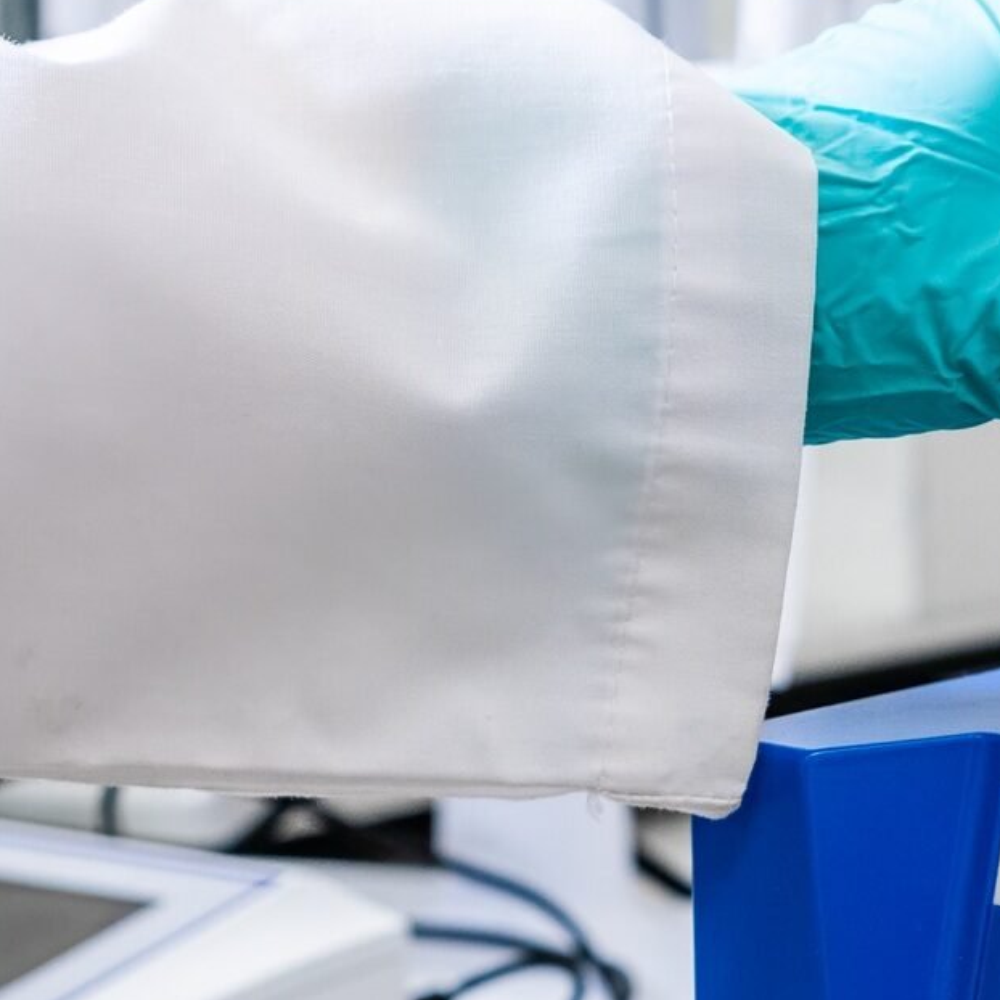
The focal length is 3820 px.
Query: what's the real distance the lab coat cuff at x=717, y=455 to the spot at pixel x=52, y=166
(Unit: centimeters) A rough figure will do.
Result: approximately 13 centimeters
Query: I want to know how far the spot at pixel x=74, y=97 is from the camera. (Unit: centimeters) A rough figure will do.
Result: approximately 70 centimeters
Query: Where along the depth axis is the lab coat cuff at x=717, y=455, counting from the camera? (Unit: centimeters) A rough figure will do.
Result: approximately 71 centimeters
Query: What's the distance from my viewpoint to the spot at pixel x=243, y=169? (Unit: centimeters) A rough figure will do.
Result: approximately 70 centimeters
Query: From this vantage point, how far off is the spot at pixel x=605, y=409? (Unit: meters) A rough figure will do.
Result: approximately 0.70 meters
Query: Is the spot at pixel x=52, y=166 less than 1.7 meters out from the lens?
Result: yes
